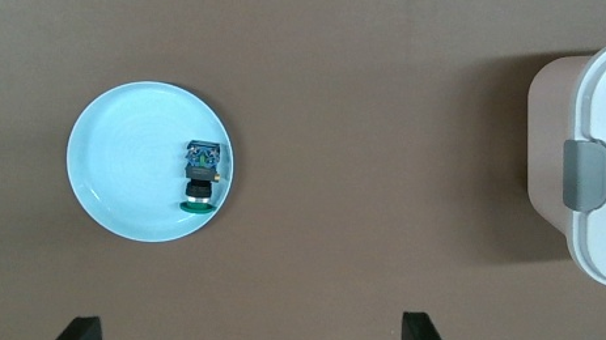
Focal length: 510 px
How far ahead of the fingertips, in the direction they point, is the light blue plate located at x=130, y=137?
Answer:
41.6 cm more.
How far must the end effector travel sideways and vertically to aim directly at the light blue plate located at x=130, y=137?
Answer:
Shift 16.9 cm to the left and 1.8 cm up.
